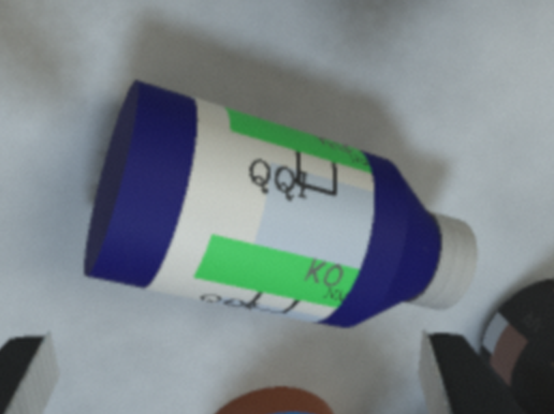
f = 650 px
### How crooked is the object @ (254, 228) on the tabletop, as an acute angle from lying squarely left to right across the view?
21 degrees

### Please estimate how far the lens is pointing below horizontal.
63 degrees

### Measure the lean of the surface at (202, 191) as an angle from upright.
66 degrees

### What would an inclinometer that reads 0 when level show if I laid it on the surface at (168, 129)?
53 degrees

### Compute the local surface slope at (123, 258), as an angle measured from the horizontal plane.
24 degrees

